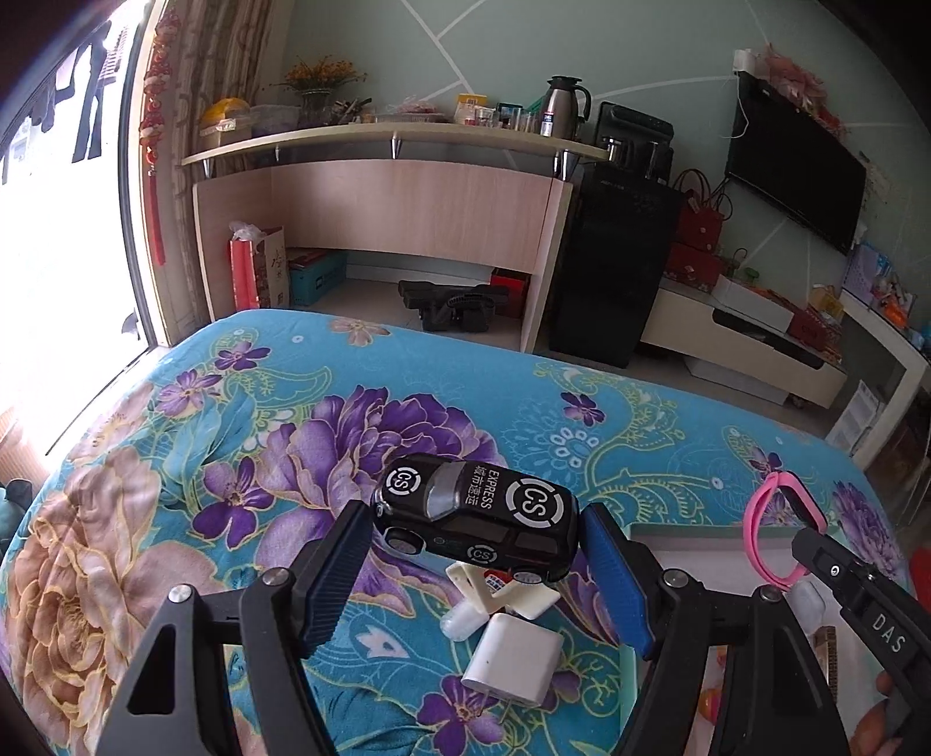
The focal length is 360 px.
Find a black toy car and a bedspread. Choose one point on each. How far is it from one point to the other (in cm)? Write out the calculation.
Black toy car: at (478, 524), depth ≈ 10.4 cm
Bedspread: at (175, 442), depth ≈ 22.9 cm
Difference in the image plane ≈ 25.8 cm
Depth difference = 22.9 − 10.4 = 12.5 cm
Distance = √(difference in the image plane² + depth difference²) = √(25.8² + 12.5²) = 28.7 cm
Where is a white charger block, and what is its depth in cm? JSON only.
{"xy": [515, 666], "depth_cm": 14.3}
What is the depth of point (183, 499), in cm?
19.4
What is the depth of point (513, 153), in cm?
120.5
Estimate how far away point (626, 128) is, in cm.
87.1
